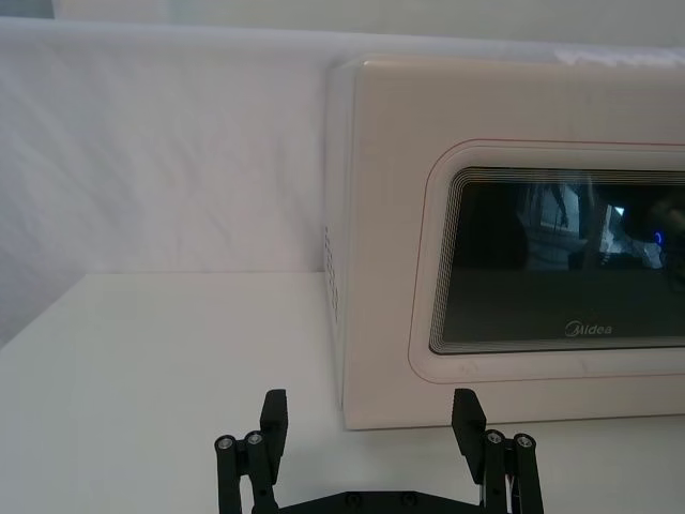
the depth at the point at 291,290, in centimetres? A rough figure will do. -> Approximately 53 centimetres
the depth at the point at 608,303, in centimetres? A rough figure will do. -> Approximately 28 centimetres
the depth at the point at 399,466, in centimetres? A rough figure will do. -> Approximately 29 centimetres
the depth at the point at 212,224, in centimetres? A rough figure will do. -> Approximately 55 centimetres
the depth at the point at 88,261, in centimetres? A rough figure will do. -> Approximately 55 centimetres
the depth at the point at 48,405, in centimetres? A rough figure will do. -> Approximately 33 centimetres
